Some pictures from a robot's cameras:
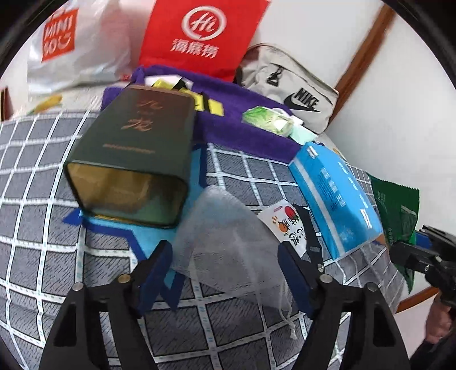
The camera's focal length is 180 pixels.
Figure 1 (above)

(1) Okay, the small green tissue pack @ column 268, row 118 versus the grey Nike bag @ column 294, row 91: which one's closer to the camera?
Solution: the small green tissue pack
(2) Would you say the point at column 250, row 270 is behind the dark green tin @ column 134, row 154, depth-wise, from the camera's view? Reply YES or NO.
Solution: YES
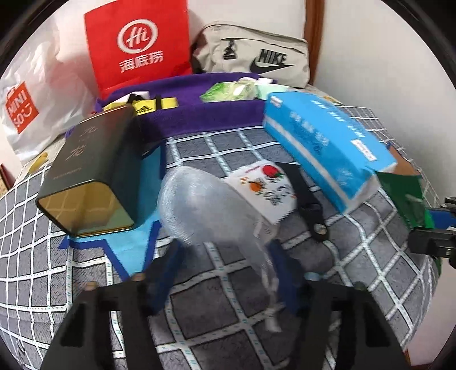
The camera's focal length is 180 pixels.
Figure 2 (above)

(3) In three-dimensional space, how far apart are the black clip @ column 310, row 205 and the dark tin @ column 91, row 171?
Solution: 6.8 in
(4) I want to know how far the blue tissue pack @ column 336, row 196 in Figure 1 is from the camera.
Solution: 6.9 in
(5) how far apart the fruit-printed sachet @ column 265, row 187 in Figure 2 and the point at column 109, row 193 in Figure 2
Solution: 4.8 in
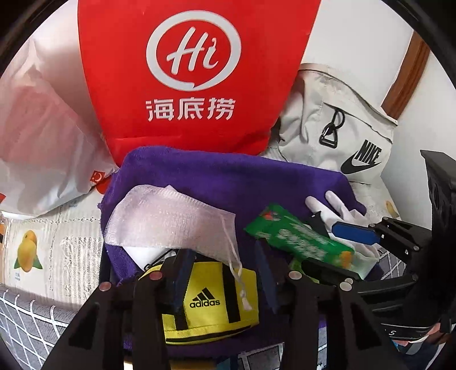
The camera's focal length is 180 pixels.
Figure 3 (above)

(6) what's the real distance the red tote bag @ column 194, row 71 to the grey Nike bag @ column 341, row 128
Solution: 8.9 in
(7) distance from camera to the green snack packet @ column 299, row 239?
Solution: 6.8 in
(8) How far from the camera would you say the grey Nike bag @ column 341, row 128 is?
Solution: 8.3 in
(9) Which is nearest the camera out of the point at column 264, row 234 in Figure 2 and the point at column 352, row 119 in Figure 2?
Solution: the point at column 264, row 234 in Figure 2
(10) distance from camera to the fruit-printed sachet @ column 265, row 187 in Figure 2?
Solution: 5.9 in
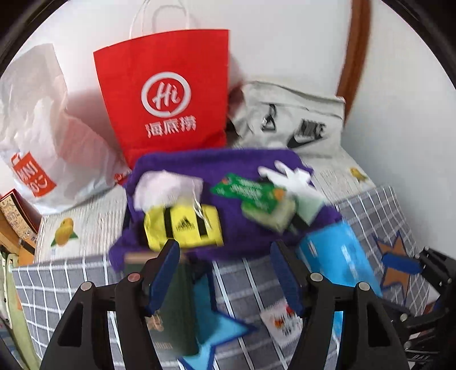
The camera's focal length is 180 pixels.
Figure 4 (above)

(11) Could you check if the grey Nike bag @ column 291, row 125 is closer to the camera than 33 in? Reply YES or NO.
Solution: YES
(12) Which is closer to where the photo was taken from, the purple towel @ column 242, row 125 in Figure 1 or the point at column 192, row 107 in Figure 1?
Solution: the point at column 192, row 107 in Figure 1
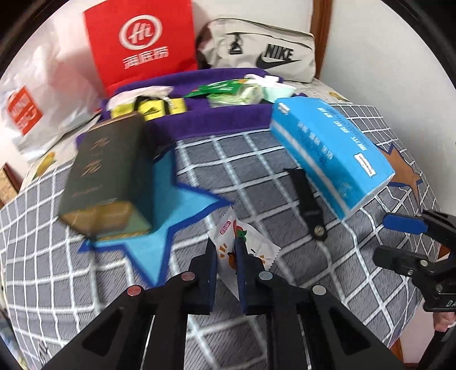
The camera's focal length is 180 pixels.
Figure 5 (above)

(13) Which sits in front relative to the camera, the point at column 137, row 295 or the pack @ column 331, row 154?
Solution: the point at column 137, row 295
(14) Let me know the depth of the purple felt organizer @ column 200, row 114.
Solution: 7.6 in
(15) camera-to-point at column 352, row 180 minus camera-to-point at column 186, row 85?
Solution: -7.6 in
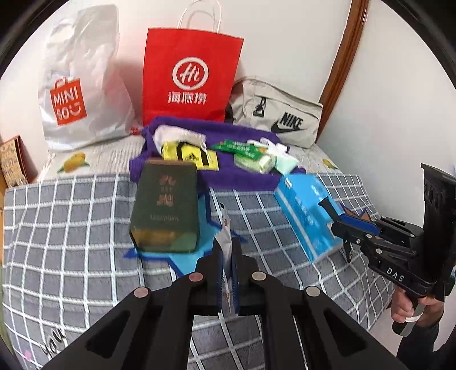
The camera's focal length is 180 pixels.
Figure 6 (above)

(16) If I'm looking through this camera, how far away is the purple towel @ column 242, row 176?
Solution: 11.9 in
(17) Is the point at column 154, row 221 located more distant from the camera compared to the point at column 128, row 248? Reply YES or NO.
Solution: NO
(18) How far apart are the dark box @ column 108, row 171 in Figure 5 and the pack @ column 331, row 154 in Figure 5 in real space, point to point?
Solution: 7.5 in
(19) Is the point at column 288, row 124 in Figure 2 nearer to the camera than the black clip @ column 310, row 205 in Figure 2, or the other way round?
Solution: the black clip @ column 310, row 205 in Figure 2
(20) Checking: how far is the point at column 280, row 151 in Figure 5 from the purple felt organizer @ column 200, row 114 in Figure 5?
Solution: 4.4 in
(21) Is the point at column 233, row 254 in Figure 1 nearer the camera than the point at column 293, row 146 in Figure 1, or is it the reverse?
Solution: the point at column 233, row 254 in Figure 1
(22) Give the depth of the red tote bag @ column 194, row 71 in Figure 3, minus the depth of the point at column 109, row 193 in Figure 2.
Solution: 1.5 in
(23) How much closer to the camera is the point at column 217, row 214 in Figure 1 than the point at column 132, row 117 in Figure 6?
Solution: 8.2 in
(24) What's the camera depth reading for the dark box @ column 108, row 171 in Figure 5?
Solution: 4.4 in
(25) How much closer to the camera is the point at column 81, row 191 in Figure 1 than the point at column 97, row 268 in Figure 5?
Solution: 1.6 in
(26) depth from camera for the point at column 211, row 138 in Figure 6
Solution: 16.7 in
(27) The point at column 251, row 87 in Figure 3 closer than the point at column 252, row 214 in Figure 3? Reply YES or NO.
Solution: YES
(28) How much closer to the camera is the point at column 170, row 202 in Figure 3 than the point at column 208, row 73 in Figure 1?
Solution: 5.9 in
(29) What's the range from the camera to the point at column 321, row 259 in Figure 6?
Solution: 10.0 in
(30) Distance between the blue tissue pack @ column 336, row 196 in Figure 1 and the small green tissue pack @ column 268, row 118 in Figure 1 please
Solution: 6.4 in
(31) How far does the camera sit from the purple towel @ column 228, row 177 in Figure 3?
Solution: 8.9 in
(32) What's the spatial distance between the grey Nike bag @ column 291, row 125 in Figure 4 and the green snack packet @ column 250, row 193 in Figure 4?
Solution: 7.7 in
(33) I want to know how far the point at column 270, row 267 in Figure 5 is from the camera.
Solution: 5.2 in
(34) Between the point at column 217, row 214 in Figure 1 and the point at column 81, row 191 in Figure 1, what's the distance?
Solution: 4.4 in
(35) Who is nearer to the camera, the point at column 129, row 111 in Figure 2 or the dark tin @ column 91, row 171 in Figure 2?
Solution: the dark tin @ column 91, row 171 in Figure 2
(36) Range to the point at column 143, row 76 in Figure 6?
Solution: 11.9 in
